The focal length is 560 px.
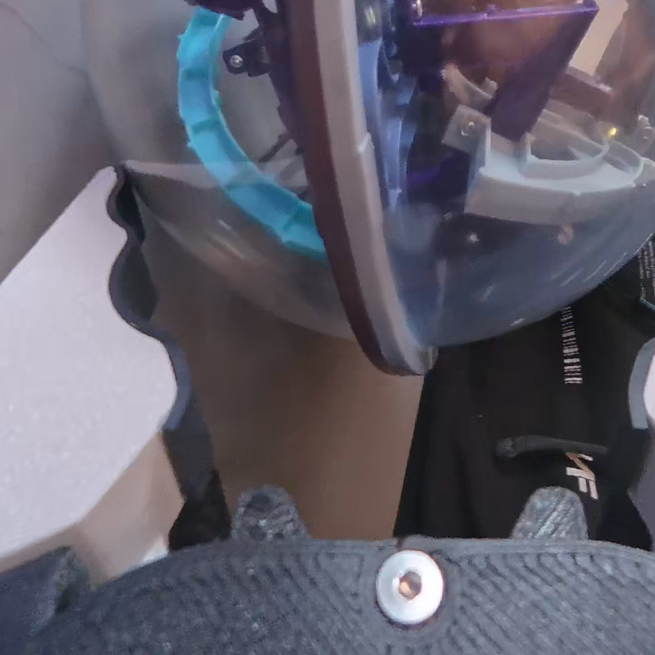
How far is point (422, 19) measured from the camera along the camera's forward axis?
0.080 m

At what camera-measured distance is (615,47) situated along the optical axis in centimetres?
8.6

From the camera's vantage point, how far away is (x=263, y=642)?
0.055m

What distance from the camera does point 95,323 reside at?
0.295ft

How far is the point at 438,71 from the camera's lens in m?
0.084

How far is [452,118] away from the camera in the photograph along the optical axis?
0.087 metres

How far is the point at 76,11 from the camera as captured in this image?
0.487 feet
